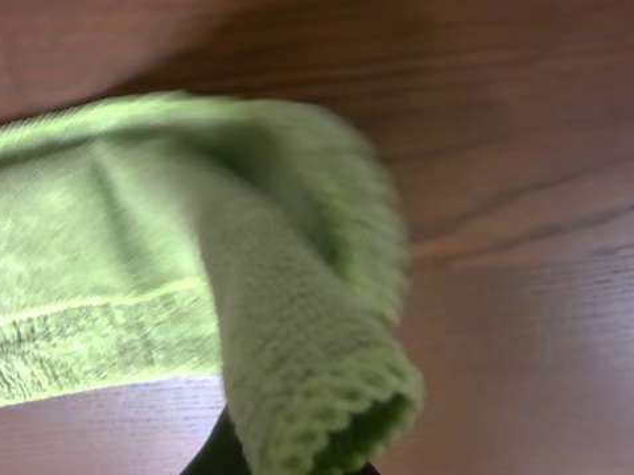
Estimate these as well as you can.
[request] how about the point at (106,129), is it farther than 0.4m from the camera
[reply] no
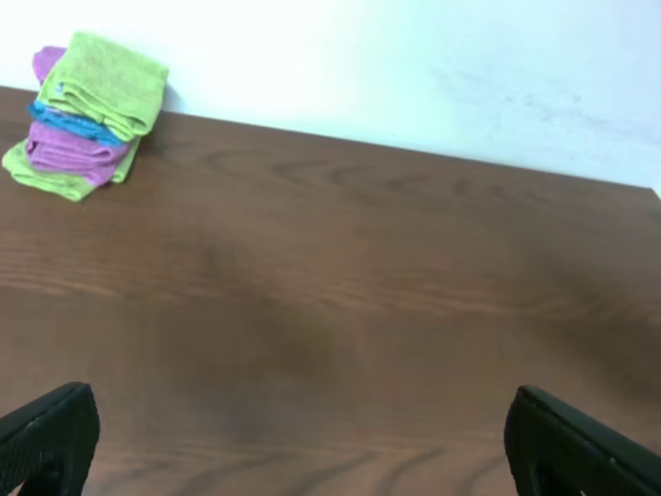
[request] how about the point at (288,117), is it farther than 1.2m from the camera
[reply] no
